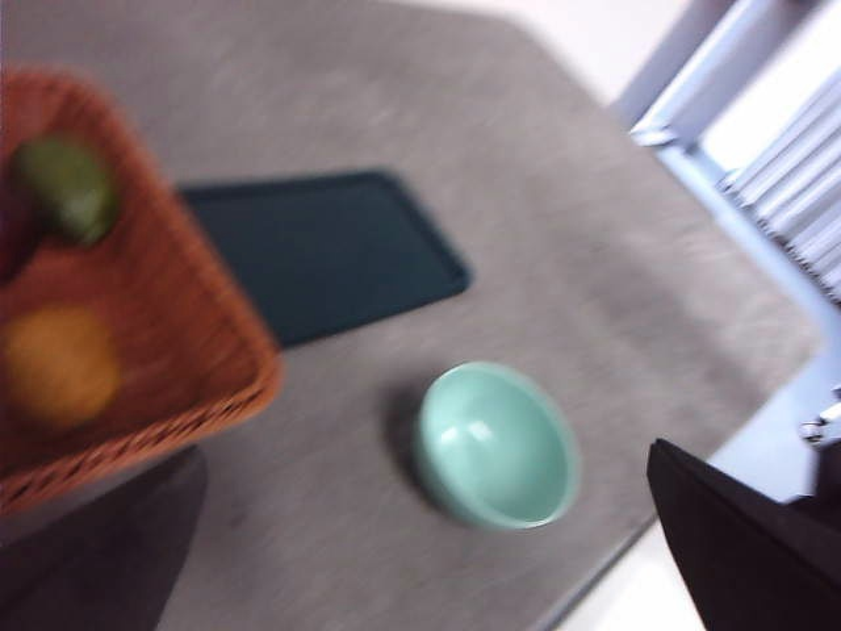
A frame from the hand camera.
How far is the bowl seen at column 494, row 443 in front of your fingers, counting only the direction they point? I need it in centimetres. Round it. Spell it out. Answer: Thirty centimetres
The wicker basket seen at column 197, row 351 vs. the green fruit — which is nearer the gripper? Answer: The wicker basket
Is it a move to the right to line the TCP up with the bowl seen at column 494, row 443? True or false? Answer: True
